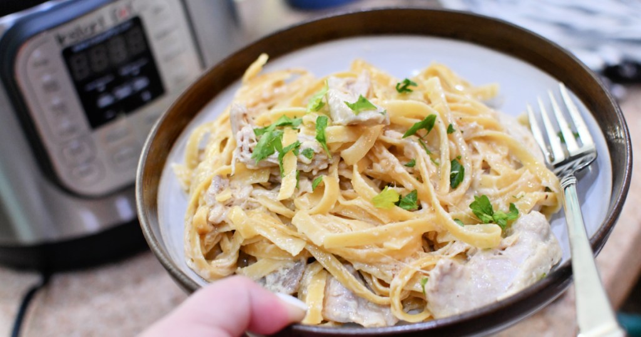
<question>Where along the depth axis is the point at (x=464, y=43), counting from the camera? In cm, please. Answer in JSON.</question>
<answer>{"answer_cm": 43.8}</answer>
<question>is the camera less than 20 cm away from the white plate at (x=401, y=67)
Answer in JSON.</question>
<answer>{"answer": false}</answer>
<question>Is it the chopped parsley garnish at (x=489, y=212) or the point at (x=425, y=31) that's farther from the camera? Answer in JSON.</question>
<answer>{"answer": "point at (x=425, y=31)"}</answer>
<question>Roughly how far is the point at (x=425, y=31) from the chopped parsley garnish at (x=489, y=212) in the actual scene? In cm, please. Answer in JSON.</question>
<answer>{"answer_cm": 13.3}</answer>
